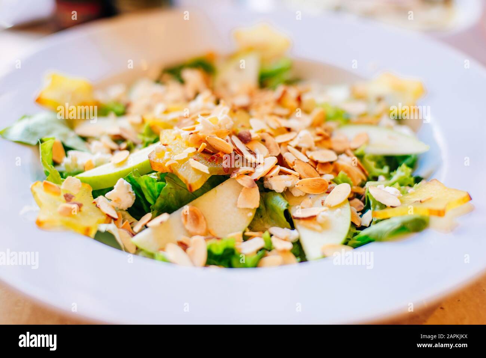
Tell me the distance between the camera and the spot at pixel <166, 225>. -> The camera is 341 millimetres from the spot at pixel <166, 225>.
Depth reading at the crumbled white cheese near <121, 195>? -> Somewhere near 353 millimetres.
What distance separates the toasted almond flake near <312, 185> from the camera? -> It's about 360 millimetres away.
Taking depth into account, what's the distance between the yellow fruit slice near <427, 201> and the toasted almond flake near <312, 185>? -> Straight line: 58 millimetres.
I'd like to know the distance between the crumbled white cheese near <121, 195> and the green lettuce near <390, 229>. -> My estimate is 135 millimetres.
